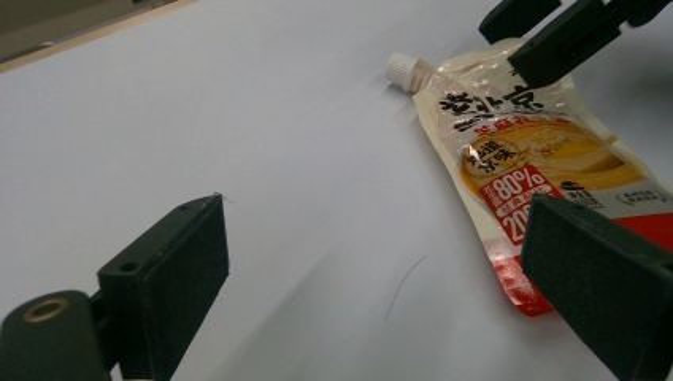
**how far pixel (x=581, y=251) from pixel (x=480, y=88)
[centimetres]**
~14.3 centimetres.

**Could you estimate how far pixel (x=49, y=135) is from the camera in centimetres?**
~20.7 centimetres.

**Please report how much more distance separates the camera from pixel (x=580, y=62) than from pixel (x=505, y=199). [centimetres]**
~2.2 centimetres.

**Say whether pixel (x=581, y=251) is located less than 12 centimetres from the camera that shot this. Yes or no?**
Yes.

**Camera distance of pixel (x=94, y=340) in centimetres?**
~5.1 centimetres.

